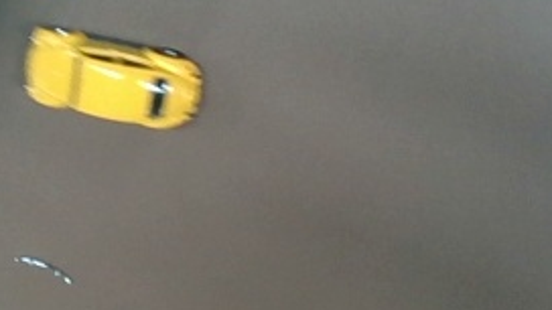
the car_width (cm)	4.9
max dimension of the car (cm)	11.0
